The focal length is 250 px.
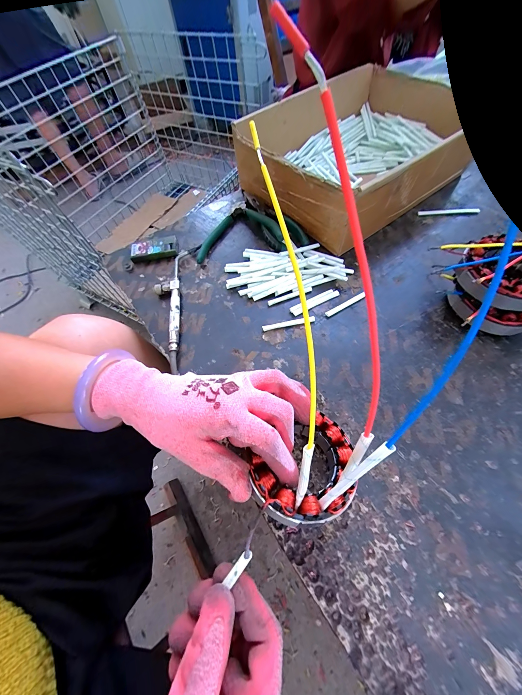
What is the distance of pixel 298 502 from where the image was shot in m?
0.17

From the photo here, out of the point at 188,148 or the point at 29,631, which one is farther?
the point at 188,148

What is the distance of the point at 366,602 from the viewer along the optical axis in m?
0.18

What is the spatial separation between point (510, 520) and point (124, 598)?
1.333ft

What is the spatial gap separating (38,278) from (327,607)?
5.510ft

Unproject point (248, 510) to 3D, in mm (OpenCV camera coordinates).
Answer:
(-35, 460, 693)

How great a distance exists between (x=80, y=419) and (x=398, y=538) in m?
0.28

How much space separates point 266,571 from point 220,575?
0.64m

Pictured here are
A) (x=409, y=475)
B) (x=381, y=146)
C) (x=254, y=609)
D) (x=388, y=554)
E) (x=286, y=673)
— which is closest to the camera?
(x=254, y=609)

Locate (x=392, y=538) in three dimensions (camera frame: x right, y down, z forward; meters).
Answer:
(0.106, 0.154, 0.198)

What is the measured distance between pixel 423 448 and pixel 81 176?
5.834 feet

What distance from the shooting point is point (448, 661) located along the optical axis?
165 mm

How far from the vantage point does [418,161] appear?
0.956 feet

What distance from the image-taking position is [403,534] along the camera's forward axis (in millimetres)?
199

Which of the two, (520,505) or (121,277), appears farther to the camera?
(121,277)

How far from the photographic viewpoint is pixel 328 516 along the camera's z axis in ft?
0.56

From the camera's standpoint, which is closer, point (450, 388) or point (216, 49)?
point (450, 388)

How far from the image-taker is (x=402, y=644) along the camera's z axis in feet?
0.56

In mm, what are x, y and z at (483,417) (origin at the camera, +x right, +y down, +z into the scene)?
(215, 68, 238)

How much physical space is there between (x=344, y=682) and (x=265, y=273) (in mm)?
861

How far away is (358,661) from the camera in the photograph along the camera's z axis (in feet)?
0.55

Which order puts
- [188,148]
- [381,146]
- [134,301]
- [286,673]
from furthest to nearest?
[188,148] > [286,673] > [381,146] > [134,301]

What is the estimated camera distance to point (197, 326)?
307 mm
